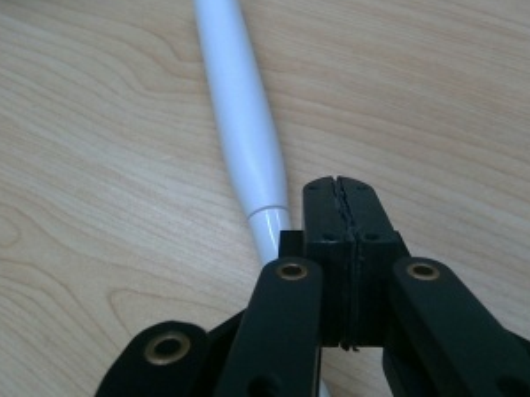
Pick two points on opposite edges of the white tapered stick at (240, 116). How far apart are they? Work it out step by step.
Physical size ~ 2.4 cm
Opposite edges: (217, 122), (268, 109)
Apparent size = sqrt((268 - 217)**2 + (122 - 109)**2) = 53 px
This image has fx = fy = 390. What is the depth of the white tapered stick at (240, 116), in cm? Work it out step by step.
Depth = focal length * physical size / apparent size = 390 * 2.4 / 53 = 17.7 cm
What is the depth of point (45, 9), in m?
0.247
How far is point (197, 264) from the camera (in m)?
0.153
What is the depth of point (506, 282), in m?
0.140
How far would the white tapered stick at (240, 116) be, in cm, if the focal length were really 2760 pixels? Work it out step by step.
Depth = focal length * physical size / apparent size = 2760 * 2.4 / 53 = 125.0 cm
